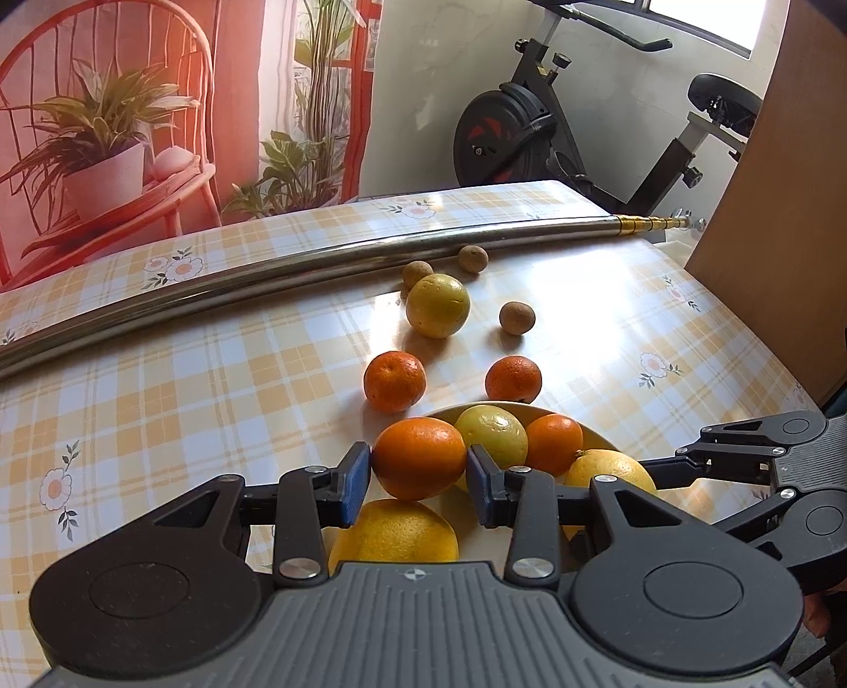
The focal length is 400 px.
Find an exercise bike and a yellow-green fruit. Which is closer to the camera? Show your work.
Exercise bike: pixel (513, 132), depth ≈ 106.8 cm
Yellow-green fruit: pixel (439, 302), depth ≈ 27.0 cm
Depths: 27.0 < 106.8
Closer to the camera: yellow-green fruit
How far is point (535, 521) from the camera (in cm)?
7.7
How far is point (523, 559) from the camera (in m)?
0.06
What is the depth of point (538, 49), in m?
0.86
